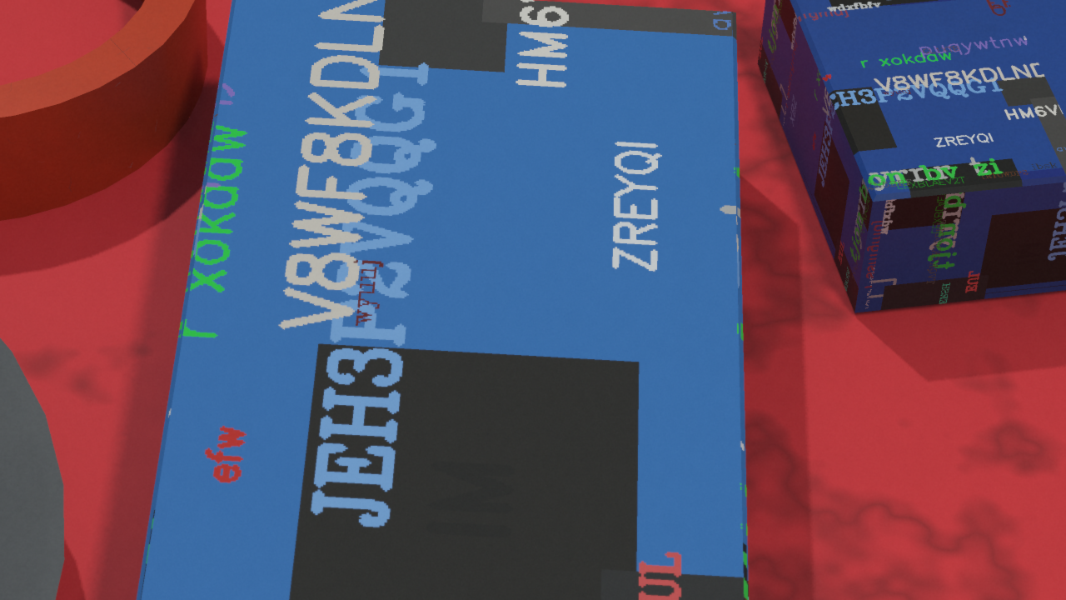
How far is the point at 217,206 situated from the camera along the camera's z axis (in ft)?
1.753

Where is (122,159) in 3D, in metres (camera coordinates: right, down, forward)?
(-0.075, -0.025, 0.587)

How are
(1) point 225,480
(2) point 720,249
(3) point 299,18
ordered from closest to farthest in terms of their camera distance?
1. (1) point 225,480
2. (2) point 720,249
3. (3) point 299,18

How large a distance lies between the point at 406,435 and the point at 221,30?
0.490 feet

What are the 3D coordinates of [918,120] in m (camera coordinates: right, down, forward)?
(0.068, -0.032, 0.570)

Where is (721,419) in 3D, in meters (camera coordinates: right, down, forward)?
(0.029, 0.019, 0.504)

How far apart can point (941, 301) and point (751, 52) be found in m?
0.076

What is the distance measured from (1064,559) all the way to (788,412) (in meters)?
0.054

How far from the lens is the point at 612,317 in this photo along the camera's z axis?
52.0 cm

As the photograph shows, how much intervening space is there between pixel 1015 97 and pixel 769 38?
0.056 m

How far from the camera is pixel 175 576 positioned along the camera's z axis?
475 millimetres

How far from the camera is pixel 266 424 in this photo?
0.499m

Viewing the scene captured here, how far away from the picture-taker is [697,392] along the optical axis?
508 millimetres

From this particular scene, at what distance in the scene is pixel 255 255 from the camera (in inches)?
20.71

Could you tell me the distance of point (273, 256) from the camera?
52.6cm

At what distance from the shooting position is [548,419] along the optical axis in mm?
502

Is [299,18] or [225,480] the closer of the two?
[225,480]

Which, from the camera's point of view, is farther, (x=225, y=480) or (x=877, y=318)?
(x=877, y=318)

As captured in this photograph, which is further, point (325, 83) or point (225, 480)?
point (325, 83)

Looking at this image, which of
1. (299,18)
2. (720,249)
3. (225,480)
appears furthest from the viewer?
(299,18)

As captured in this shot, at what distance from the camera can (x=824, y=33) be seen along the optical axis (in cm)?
58.6

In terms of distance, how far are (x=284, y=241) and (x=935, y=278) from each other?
119mm

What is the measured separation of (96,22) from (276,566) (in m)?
0.178
